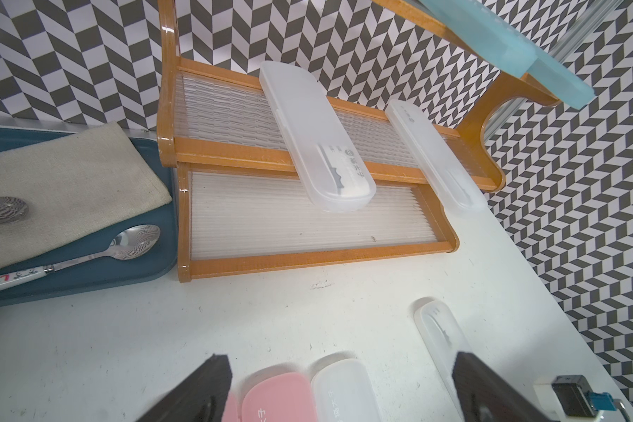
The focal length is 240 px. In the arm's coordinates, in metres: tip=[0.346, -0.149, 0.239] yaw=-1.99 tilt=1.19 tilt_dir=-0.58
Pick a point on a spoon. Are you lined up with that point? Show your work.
Spoon: pixel (132, 241)
Going straight down, the gripper lands at: (254, 403)
Error right in the picture ≈ -0.170 m
Error up in the picture ≈ 0.141 m
Picture right, in the arm's axes = (cos(yaw), sin(yaw)) = (cos(-1.99), sin(-1.99)) = (-0.407, -0.913)
Picture up, in the arm's axes = (-sin(yaw), cos(yaw)) = (0.913, -0.407)
Move = error right · picture right + error up · picture up = -0.170 · (-0.407, -0.913) + 0.141 · (0.913, -0.407) = (0.198, 0.098) m
Goal = tip + move = (0.346, -0.149) + (0.198, 0.098) = (0.544, -0.051) m
Distance to move = √(0.198² + 0.098²) = 0.221 m
Lined up (within 0.02 m)? 0.221 ≥ 0.02, so no
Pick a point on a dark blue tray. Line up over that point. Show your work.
Dark blue tray: pixel (82, 281)
Going straight down, the gripper lands at: (254, 403)
Error right in the picture ≈ -0.199 m
Error up in the picture ≈ 0.096 m
Picture right, in the arm's axes = (cos(yaw), sin(yaw)) = (cos(-1.99), sin(-1.99)) = (-0.407, -0.913)
Picture up, in the arm's axes = (-sin(yaw), cos(yaw)) = (0.913, -0.407)
Move = error right · picture right + error up · picture up = -0.199 · (-0.407, -0.913) + 0.096 · (0.913, -0.407) = (0.169, 0.143) m
Goal = tip + move = (0.346, -0.149) + (0.169, 0.143) = (0.515, -0.006) m
Distance to move = √(0.169² + 0.143²) = 0.221 m
Lined up to begin with (within 0.02 m)? 0.221 ≥ 0.02, so no
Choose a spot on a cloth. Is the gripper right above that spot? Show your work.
Cloth: pixel (63, 181)
Going straight down, the gripper lands at: (254, 403)
Error right in the picture ≈ -0.265 m
Error up in the picture ≈ 0.197 m
Picture right, in the arm's axes = (cos(yaw), sin(yaw)) = (cos(-1.99), sin(-1.99)) = (-0.407, -0.913)
Picture up, in the arm's axes = (-sin(yaw), cos(yaw)) = (0.913, -0.407)
Move = error right · picture right + error up · picture up = -0.265 · (-0.407, -0.913) + 0.197 · (0.913, -0.407) = (0.288, 0.162) m
Goal = tip + move = (0.346, -0.149) + (0.288, 0.162) = (0.634, 0.013) m
Distance to move = √(0.288² + 0.162²) = 0.330 m
Lined up (within 0.02 m)? 0.330 ≥ 0.02, so no
